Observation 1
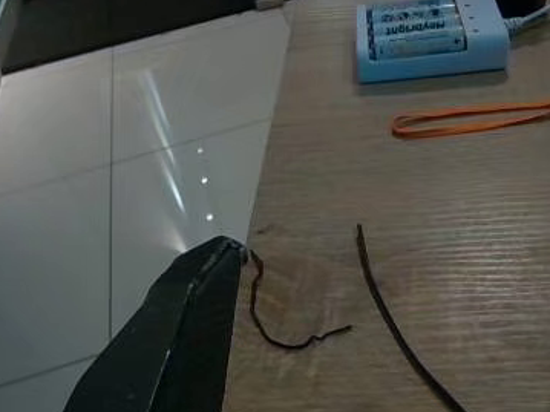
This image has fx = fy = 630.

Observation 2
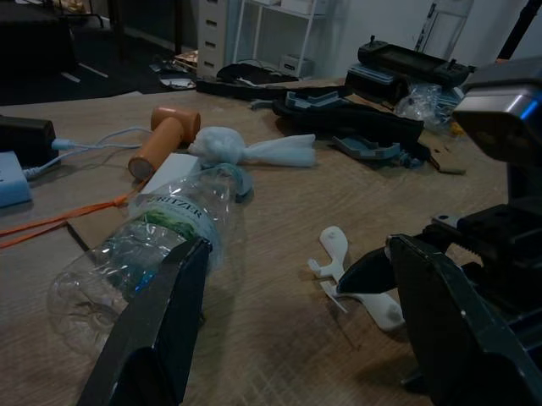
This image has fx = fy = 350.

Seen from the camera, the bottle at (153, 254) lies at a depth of nineteen centimetres.
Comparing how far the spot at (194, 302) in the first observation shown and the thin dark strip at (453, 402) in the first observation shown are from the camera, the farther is the thin dark strip at (453, 402) in the first observation shown.
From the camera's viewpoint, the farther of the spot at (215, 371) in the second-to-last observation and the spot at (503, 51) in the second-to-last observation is the spot at (503, 51) in the second-to-last observation.
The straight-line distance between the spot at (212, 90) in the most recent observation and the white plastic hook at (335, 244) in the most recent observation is thirty-eight centimetres.
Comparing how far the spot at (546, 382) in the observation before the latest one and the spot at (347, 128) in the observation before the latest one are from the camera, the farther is the spot at (347, 128) in the observation before the latest one.
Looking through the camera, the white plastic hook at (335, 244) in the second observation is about thirty-one centimetres away.
